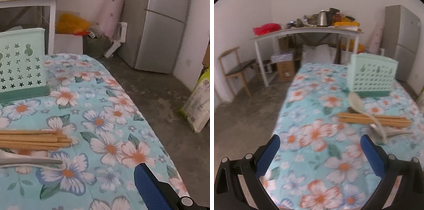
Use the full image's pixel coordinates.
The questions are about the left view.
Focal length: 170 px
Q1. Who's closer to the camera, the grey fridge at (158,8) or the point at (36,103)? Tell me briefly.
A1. The point at (36,103).

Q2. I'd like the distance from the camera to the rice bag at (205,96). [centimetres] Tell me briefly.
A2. Maybe 115.3 cm.

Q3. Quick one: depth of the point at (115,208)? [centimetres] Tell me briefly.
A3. It's about 17.6 cm away.

